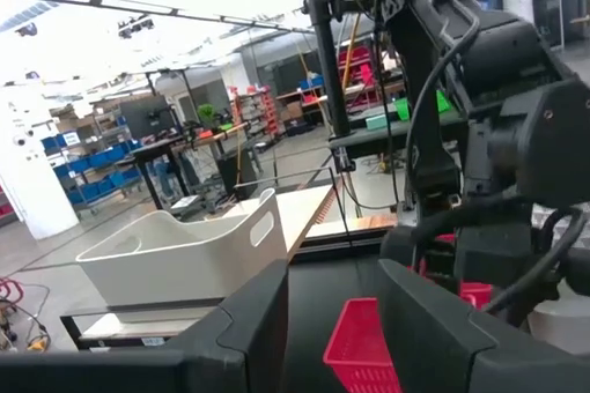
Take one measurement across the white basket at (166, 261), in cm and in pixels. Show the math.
Actual size ≈ 20.1 cm
Edges: (87, 274), (283, 236)
Size in pixels = √((283 − 87)² + (274 − 236)²) = 200 px
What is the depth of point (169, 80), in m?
4.53
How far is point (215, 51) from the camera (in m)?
4.62
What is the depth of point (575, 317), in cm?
31.8
